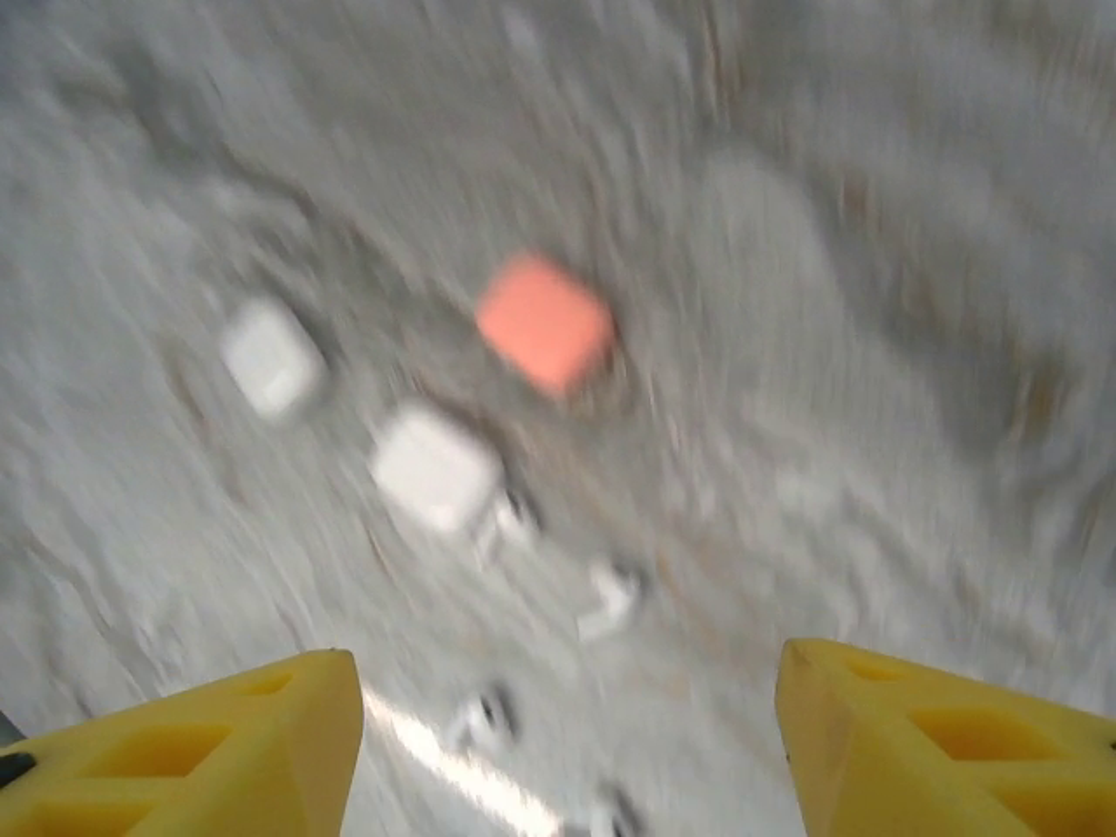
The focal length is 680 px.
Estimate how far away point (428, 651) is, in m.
0.292
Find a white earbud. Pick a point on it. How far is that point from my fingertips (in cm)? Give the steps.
Where the fingertips would meet: at (568, 677), depth ~ 9.3 cm
White earbud: at (618, 583), depth ~ 26.3 cm
Ahead = object depth - fingertip depth = 26.3 - 9.3 = 17.0 cm
Right of the fingertips ~ 2.1 cm
Down from the fingertips ~ 2.8 cm
Straight-line distance = sqrt(ahead**2 + right**2 + down**2) = sqrt(17.0**2 + 2.1**2 + 2.8**2) = 17.4 cm
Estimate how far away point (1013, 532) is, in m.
0.231
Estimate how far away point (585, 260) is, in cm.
31.1
